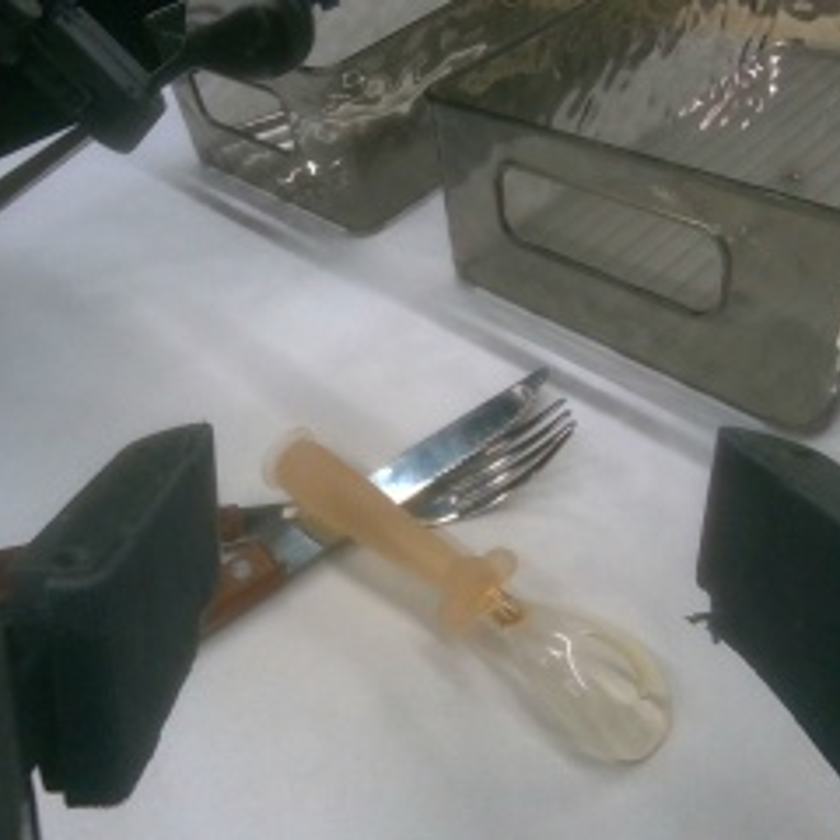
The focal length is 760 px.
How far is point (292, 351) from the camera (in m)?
0.30
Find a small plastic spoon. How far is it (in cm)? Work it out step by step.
Position in the image: (586, 673)
Edges: (299, 438), (662, 741)
Apparent size = √((662 − 299)² + (741 − 438)²) = 473 px
Real size ≈ 12.7 cm
Distance from the camera = focal length × real size / apparent size = 760 × 12.7 / 473 = 20.4 cm
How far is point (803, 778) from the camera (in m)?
0.16
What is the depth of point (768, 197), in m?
0.18
